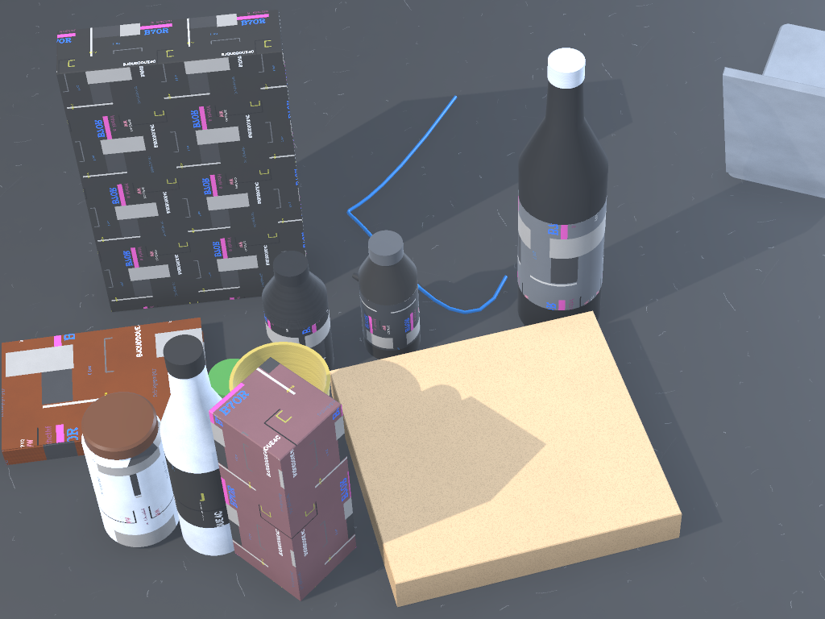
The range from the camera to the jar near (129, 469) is 1.55 metres.
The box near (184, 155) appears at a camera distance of 1.67 metres.
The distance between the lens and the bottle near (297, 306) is 1.67 metres.
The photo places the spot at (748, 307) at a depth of 1.78 metres.
